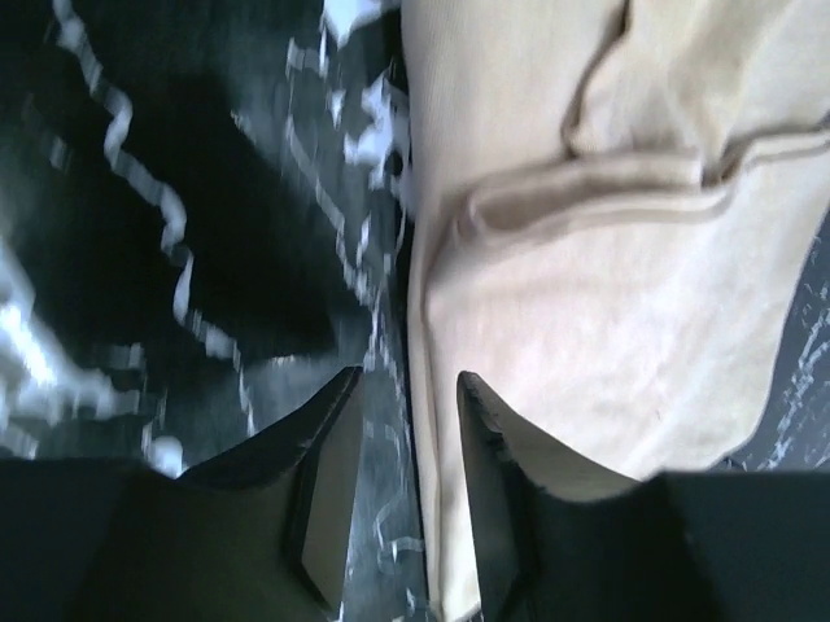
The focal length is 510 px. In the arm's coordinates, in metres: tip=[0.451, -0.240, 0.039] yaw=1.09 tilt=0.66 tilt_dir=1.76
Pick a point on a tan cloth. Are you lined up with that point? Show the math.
Tan cloth: pixel (499, 70)
Where the gripper would land if it went straight down: (376, 348)
Offset right in the picture ≈ 0.035 m
Offset up in the picture ≈ 0.082 m
Picture right, in the arm's axes = (cos(yaw), sin(yaw)) = (cos(1.09), sin(1.09)) = (0.462, 0.887)
Picture up, in the arm's axes = (-sin(yaw), cos(yaw)) = (-0.887, 0.462)
Move = offset right * picture right + offset up * picture up = 0.035 * (0.462, 0.887) + 0.082 * (-0.887, 0.462) = (-0.057, 0.069) m
New position = tip + move = (0.451, -0.240) + (-0.057, 0.069) = (0.394, -0.171) m
Length of the move = sqrt((-0.057)^2 + 0.069^2) = 0.089 m
Lined up (within 0.02 m)? 0.089 >= 0.02, so no
